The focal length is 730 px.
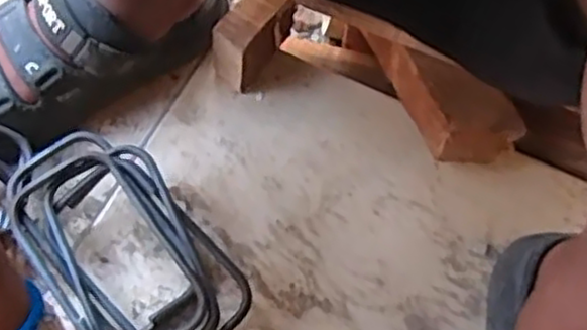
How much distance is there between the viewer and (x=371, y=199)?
0.554 meters

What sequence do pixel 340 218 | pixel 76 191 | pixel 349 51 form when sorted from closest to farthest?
pixel 76 191 < pixel 340 218 < pixel 349 51

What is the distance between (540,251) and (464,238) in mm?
54

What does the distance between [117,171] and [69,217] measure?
0.201 feet

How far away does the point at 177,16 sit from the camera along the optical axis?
1.829 feet

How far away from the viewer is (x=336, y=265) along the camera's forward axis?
0.528m

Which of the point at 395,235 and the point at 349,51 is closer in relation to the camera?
the point at 395,235

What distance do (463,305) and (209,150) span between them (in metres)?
0.214

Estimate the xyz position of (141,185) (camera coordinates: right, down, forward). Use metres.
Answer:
(-0.104, 0.014, 0.492)

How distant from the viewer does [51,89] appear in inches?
20.20

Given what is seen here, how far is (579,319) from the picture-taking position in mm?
402

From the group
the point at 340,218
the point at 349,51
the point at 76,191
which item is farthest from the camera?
the point at 349,51

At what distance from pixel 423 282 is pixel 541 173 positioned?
137mm

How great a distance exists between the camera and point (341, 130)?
57.8 cm

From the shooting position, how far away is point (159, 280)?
1.664ft

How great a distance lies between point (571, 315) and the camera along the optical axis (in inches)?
15.97

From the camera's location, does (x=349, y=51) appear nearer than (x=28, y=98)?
No

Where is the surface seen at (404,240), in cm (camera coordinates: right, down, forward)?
(8.0, 5.4, 54.2)

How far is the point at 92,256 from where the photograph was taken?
51.1cm

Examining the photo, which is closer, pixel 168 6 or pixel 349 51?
pixel 168 6

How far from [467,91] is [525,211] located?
0.340ft

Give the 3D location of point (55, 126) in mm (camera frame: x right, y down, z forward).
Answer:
(-178, -29, 531)

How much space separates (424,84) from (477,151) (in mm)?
64
